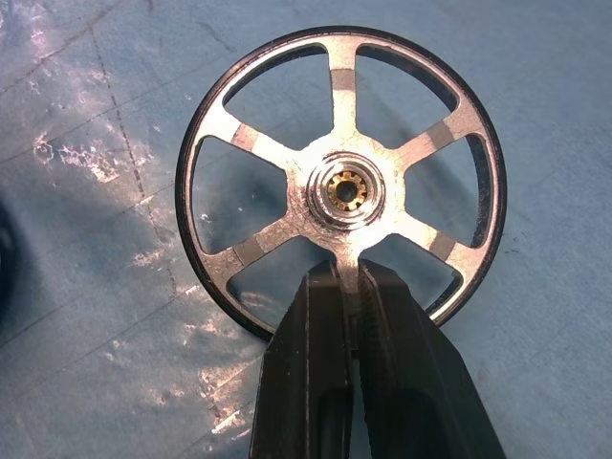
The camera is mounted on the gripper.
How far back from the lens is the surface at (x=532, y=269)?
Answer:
Maybe 126 mm.
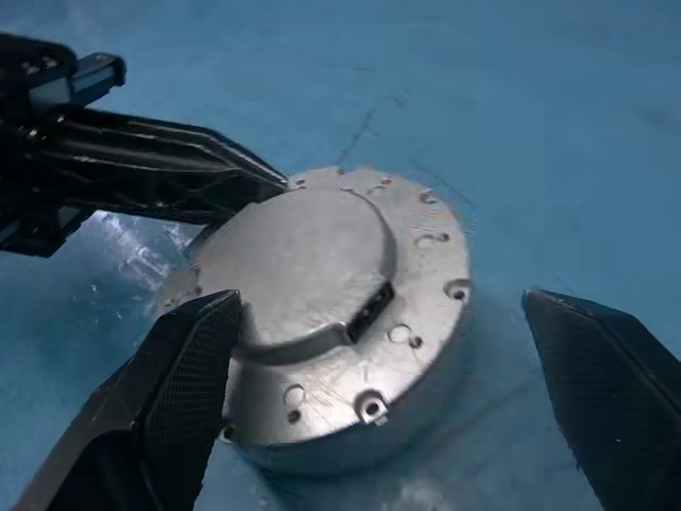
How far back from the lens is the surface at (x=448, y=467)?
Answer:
Maybe 111 mm.
